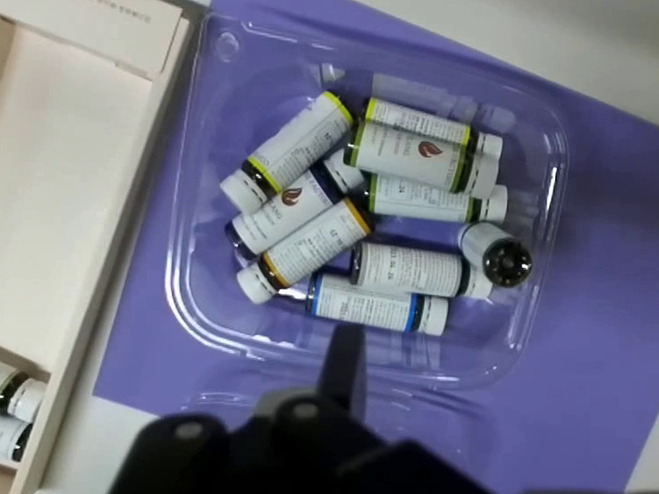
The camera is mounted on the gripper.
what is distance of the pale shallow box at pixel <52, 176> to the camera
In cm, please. About 38.4 cm.
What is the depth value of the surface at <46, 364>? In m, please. About 0.396 m.
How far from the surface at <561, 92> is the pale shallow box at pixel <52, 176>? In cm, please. About 28.5 cm.
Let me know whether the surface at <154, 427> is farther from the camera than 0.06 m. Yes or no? Yes.
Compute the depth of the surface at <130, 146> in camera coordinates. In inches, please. About 14.9 in.
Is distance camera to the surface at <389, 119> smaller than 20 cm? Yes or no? No.
